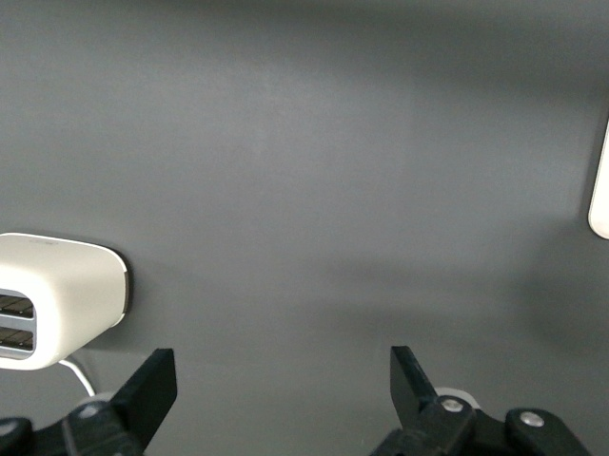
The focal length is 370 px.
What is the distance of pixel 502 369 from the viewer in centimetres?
57.0

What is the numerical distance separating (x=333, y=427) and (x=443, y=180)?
43.4 centimetres

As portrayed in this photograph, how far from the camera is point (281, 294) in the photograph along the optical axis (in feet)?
1.883

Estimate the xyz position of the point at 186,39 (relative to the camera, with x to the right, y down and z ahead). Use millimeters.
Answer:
(-173, -275, 521)

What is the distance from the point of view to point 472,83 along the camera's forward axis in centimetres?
50.6

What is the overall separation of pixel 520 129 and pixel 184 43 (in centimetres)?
49.0

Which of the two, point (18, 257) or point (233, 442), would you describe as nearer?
point (18, 257)

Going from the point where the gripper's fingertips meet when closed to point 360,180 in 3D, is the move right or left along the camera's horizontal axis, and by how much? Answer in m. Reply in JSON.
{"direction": "right", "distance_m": 0.087}

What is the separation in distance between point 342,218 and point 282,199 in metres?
0.093

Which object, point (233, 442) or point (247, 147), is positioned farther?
point (233, 442)

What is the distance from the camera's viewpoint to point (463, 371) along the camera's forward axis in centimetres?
57.5

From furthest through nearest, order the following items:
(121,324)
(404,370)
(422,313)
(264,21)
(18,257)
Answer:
(121,324) → (422,313) → (264,21) → (18,257) → (404,370)

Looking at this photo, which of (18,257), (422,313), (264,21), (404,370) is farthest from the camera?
(422,313)

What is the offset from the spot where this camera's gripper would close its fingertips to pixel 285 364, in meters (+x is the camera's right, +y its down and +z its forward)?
(-0.024, 0.151, 0.429)

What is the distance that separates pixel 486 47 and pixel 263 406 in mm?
636

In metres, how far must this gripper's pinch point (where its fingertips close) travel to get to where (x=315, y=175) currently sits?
0.404

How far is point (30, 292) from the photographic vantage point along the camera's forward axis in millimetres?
421

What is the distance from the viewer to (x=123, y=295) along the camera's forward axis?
0.565 m

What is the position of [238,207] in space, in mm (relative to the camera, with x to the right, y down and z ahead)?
(-104, -37, 556)

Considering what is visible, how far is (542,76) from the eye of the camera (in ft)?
1.635

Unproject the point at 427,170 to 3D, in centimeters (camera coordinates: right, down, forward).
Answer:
(17.3, -8.9, 52.9)

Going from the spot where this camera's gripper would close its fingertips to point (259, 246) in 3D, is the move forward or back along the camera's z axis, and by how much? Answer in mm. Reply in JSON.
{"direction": "forward", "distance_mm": 400}

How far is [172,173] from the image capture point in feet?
1.817

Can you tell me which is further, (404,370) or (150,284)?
(150,284)

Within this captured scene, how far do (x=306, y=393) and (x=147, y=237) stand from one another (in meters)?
0.357

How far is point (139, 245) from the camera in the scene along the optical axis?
57.6 cm

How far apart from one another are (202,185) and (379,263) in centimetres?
29.1
